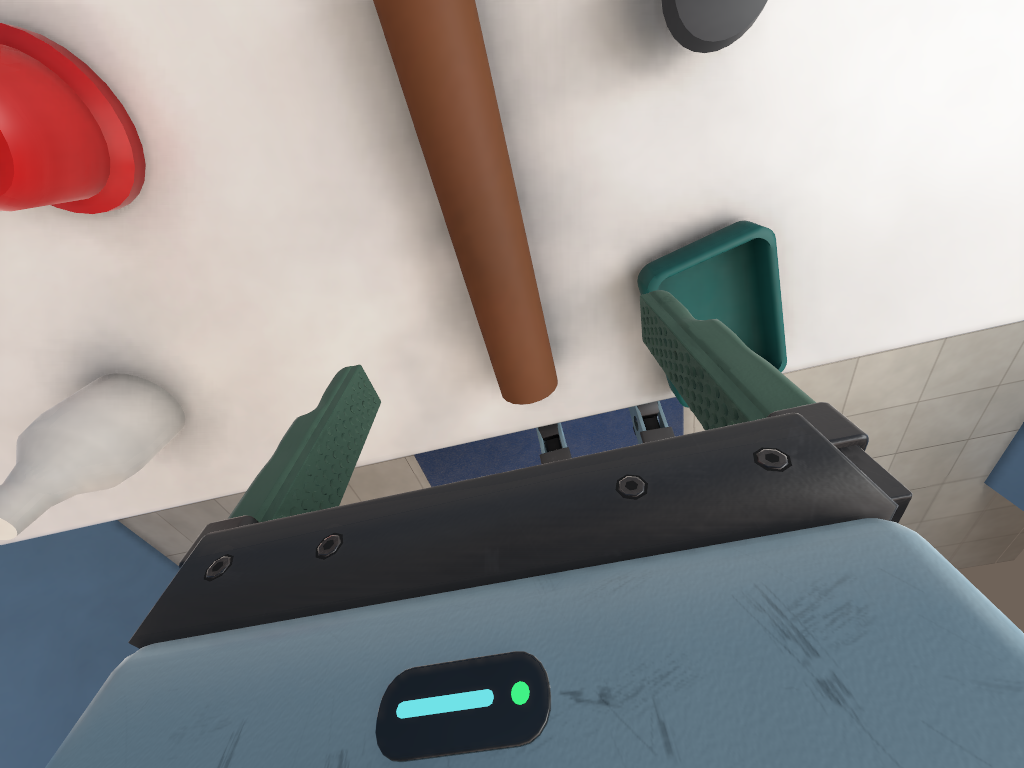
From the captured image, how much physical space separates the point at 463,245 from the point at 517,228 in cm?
3.2

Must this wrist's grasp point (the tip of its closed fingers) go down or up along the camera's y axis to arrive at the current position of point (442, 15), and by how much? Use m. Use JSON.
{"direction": "up", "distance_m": 0.140}

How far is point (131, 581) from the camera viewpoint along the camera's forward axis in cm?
174.4

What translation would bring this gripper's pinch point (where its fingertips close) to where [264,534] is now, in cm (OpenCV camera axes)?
(-4.1, 4.0, -8.3)

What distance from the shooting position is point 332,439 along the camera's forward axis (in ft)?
0.401

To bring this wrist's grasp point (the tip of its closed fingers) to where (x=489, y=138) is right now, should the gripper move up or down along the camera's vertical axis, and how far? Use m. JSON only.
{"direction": "up", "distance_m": 0.107}

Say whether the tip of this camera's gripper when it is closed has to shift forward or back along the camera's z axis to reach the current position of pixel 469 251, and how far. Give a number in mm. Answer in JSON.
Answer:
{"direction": "forward", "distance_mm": 61}

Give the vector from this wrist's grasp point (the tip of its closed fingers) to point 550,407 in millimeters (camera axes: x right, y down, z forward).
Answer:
(38, 33, 176)

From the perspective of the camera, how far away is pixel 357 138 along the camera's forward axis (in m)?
0.216

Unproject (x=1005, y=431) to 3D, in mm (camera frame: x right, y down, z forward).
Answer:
(2159, 208, 1666)

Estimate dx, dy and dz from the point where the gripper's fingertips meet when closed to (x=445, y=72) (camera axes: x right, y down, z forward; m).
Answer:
(-0.025, -0.124, 0.016)

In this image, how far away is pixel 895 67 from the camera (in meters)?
0.208

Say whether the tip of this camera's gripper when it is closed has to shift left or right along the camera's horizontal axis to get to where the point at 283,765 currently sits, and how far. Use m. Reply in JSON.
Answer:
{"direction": "left", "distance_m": 0.020}

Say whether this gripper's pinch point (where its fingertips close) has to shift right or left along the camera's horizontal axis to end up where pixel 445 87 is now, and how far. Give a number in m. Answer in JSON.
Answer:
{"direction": "left", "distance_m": 0.025}

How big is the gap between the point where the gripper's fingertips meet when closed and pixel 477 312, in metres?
0.097

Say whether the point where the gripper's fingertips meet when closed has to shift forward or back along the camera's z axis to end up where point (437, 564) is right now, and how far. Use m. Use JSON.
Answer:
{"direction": "back", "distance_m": 0.096}

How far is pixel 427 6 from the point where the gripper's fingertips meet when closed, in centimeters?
14.5

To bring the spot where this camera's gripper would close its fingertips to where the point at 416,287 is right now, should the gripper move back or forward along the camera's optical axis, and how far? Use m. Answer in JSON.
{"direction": "forward", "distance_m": 0.113}

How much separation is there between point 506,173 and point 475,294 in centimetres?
6.7

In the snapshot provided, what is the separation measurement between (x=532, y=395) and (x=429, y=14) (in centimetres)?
20.0
